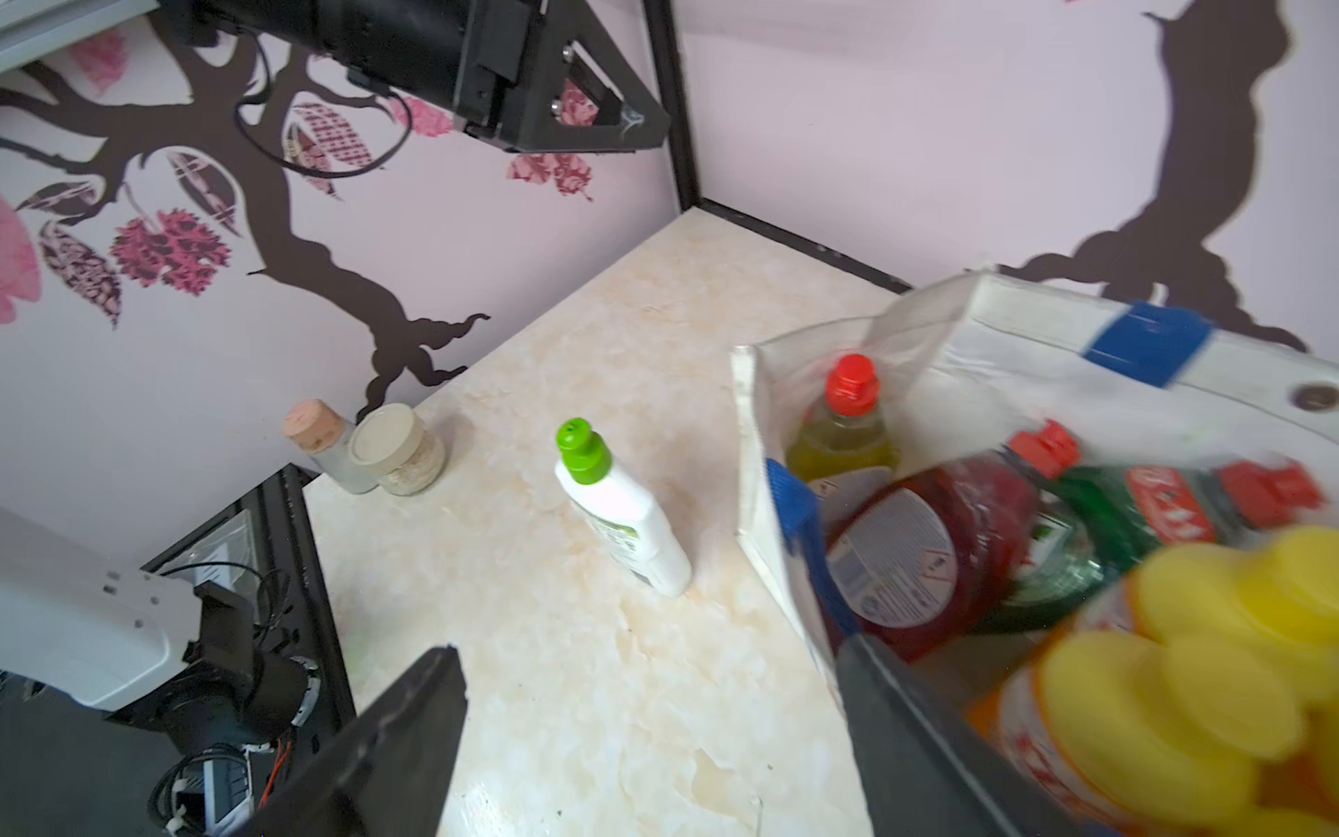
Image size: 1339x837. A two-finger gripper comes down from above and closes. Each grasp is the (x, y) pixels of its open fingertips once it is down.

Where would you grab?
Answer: [[553, 460], [629, 462]]

